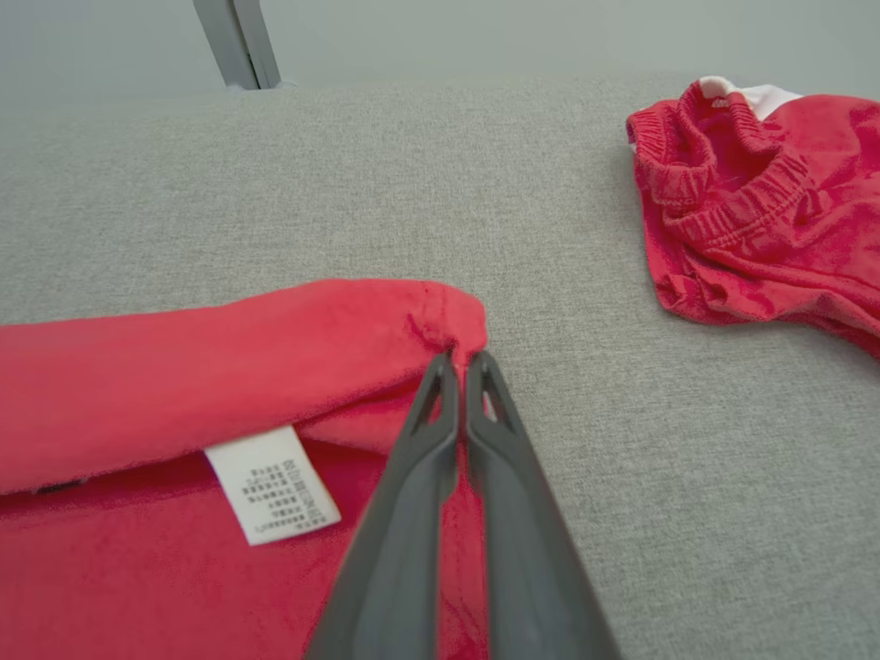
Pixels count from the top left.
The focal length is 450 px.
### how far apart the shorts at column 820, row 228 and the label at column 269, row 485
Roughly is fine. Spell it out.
Two hundred seventeen millimetres.

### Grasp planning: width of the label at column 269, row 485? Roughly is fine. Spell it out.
Twenty-three millimetres.

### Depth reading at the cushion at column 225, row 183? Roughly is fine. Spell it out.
Two hundred forty-six millimetres.

